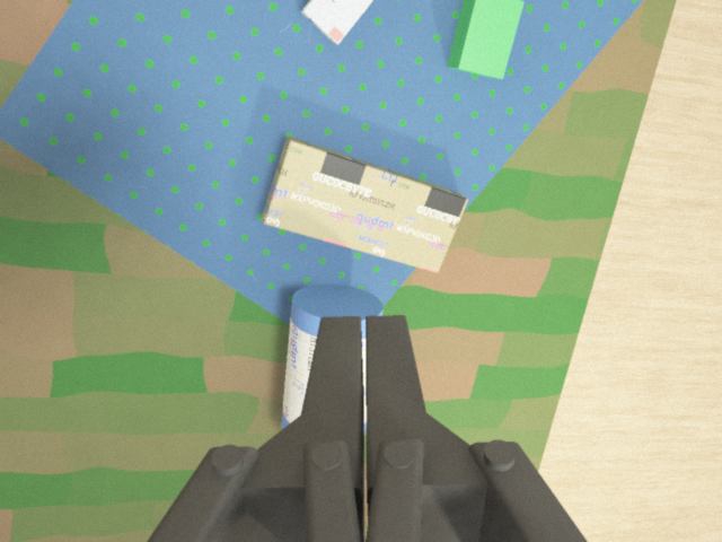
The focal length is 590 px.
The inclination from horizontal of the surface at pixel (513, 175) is 0°.
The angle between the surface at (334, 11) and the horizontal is 0°.
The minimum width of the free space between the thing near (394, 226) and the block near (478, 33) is 8 cm.
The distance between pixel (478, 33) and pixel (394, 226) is 14 cm.
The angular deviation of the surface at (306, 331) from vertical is 40°.
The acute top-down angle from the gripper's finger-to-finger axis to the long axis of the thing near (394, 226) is 22°.
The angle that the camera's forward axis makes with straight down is 25°.
